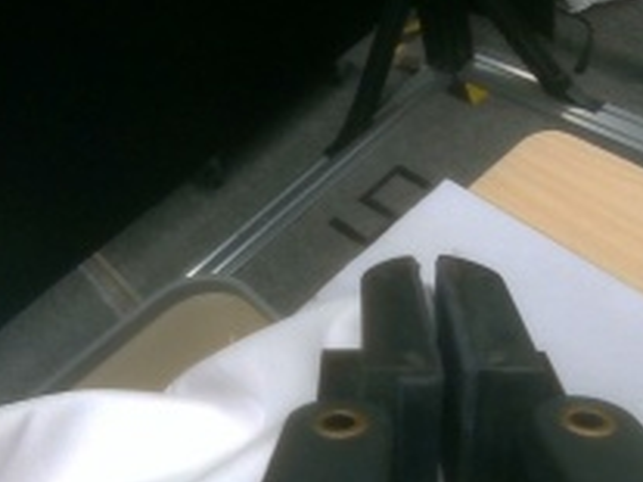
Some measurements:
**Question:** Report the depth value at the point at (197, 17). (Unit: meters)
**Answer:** 1.2

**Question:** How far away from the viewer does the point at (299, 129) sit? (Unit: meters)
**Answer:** 1.6

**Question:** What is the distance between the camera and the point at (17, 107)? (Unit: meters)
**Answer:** 1.1

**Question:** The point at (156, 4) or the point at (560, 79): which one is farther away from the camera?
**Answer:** point at (560, 79)

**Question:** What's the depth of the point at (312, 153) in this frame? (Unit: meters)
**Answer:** 1.5

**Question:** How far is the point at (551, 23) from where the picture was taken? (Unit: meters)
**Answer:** 1.3

